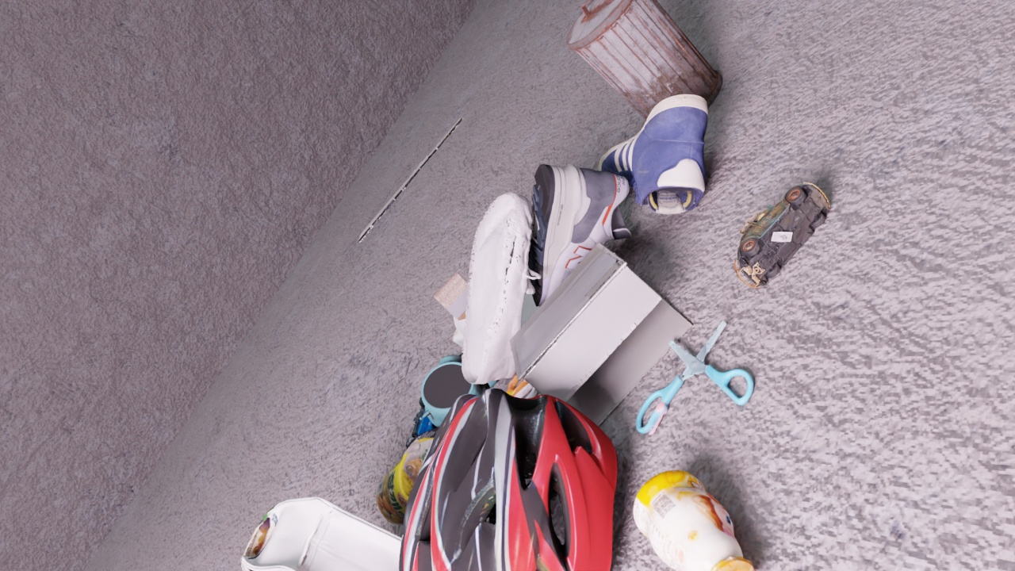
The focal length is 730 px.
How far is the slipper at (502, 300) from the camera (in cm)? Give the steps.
Edges: (506, 192), (490, 382)
Real size across the line of sight ≈ 24.1 cm
Size in the image = √((506 − 490)² + (382 − 192)²) = 191 px
Depth = focal length × real size ÷ size in the image = 730 × 24.1 ÷ 191 = 92.1 cm
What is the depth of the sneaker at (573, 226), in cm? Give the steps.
Edges: (540, 164), (540, 305)
Real size across the line of sight ≈ 18.1 cm
Size in the image = 305 − 164 = 141 px
Depth = focal length × real size ÷ size in the image = 730 × 18.1 ÷ 141 = 93.7 cm
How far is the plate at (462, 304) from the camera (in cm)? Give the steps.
Edges: (442, 306), (536, 306)
Real size across the line of sight ≈ 13.7 cm
Size in the image = 536 − 442 = 94 px
Depth = focal length × real size ÷ size in the image = 730 × 13.7 ÷ 94 = 106.4 cm
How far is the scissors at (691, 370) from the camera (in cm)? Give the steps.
Edges: (635, 422), (753, 377)
Real size across the line of sight ≈ 11.9 cm
Size in the image = √((753 − 635)² + (422 − 377)²) = 126 px
Depth = focal length × real size ÷ size in the image = 730 × 11.9 ÷ 126 = 68.9 cm
